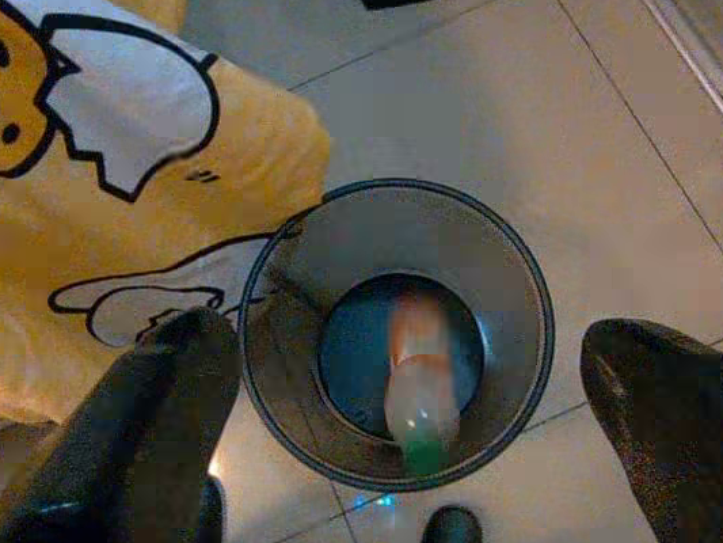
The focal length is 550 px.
Question: Give me the depth of the pale tiled floor at pixel (x=589, y=125).
Answer: Approx. 73.4 cm

Question: Give me the depth of the plastic bottle at pixel (x=414, y=391).
Answer: Approx. 51.4 cm

Question: Give me the depth of the point at (x=634, y=469).
Answer: Approx. 8.6 cm

Question: Give me the depth of the point at (x=88, y=197).
Answer: Approx. 32.1 cm

